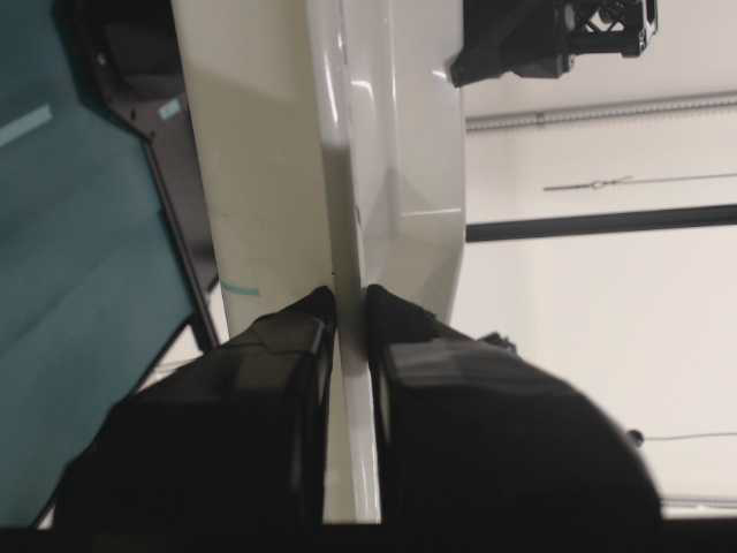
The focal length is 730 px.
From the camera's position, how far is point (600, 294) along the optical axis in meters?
1.356

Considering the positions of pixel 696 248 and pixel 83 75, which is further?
pixel 696 248

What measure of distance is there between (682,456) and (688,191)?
1.811 ft

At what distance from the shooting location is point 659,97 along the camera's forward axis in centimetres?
117.5

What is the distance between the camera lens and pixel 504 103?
123.1 cm

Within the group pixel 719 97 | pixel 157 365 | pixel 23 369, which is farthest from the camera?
pixel 719 97

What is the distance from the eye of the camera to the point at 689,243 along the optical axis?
4.223 ft

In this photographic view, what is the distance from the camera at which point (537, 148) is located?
1255 millimetres

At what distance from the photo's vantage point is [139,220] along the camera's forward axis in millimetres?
762

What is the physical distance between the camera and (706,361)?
1369 millimetres

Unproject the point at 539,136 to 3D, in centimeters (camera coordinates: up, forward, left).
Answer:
(23.0, 124.6, -31.4)

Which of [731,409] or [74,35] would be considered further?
[731,409]

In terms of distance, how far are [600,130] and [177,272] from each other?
2.504 feet

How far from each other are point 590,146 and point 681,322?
381 millimetres

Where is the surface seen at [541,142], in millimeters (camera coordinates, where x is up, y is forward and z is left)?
(221, 1250, -319)

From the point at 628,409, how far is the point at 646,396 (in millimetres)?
44

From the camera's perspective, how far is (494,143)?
1271 mm
